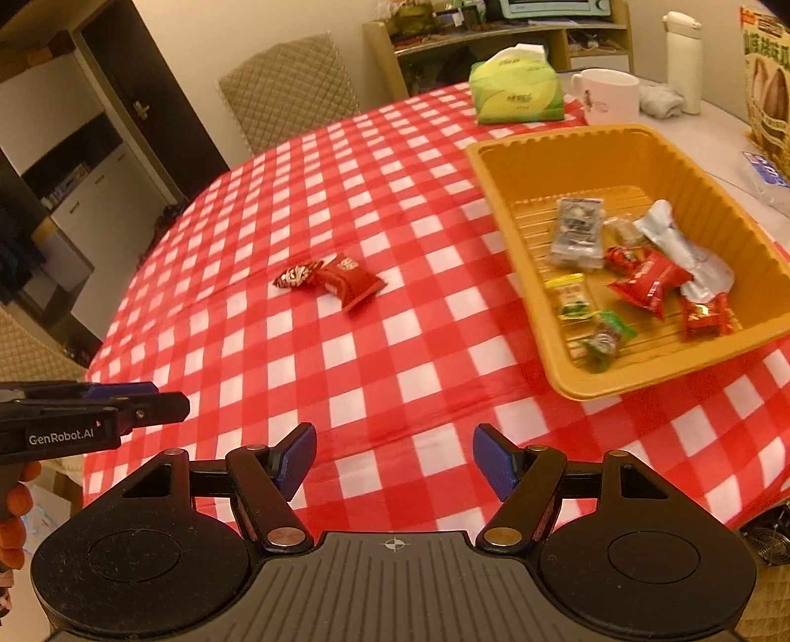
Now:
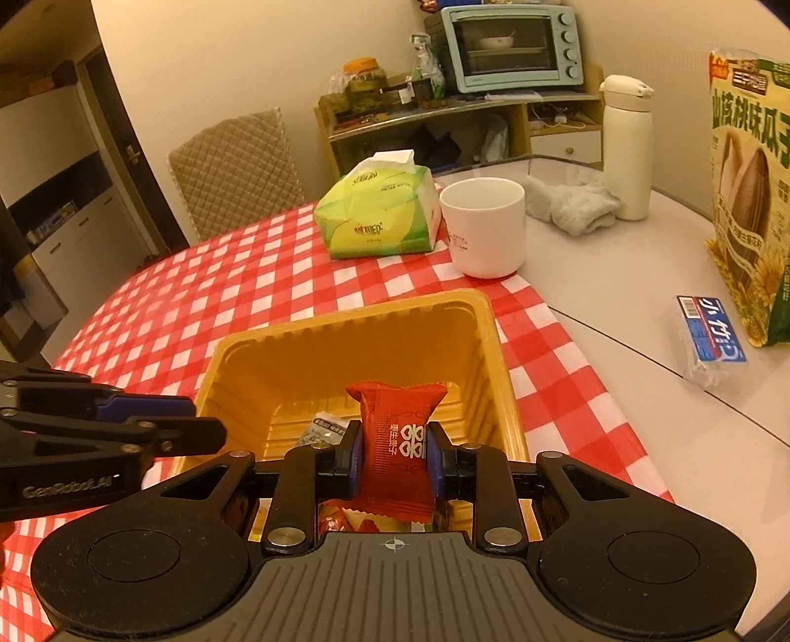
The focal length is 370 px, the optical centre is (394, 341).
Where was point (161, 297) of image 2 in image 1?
[284, 174]
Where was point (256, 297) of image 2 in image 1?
[418, 151]
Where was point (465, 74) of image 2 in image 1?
[510, 2]
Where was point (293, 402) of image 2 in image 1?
[523, 201]
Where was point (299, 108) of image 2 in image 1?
[347, 34]
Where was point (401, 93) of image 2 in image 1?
[454, 16]
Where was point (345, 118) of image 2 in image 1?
[400, 38]
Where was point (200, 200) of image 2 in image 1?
[254, 121]
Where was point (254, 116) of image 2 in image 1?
[306, 39]
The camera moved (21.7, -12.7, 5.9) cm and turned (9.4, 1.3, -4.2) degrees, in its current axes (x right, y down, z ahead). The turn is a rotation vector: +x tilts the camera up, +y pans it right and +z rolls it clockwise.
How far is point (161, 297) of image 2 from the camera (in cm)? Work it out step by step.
Same point in image 1: (284, 174)
Lens distortion: too large to triangulate
Depth by eye ≈ 53.9 cm
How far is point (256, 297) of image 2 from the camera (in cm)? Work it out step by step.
Same point in image 1: (418, 151)
Lens distortion: too large to triangulate
Depth by eye ≈ 44.9 cm
